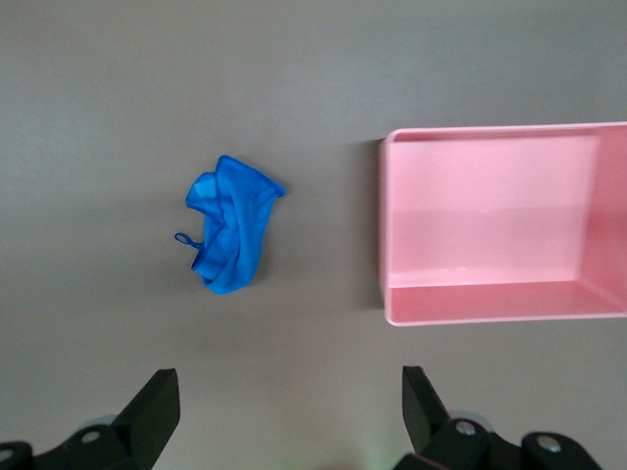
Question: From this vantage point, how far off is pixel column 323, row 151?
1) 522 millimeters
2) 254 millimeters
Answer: 1

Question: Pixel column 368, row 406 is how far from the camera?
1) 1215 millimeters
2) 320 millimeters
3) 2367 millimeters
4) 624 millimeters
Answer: 4

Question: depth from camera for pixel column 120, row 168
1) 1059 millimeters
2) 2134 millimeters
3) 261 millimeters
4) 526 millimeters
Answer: 4

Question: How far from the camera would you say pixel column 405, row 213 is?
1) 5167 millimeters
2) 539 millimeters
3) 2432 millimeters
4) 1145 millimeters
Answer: 2

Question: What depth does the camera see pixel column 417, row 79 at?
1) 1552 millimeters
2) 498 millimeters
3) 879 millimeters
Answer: 2

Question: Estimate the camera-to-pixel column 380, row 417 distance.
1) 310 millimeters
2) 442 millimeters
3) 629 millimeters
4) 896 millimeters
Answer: 3

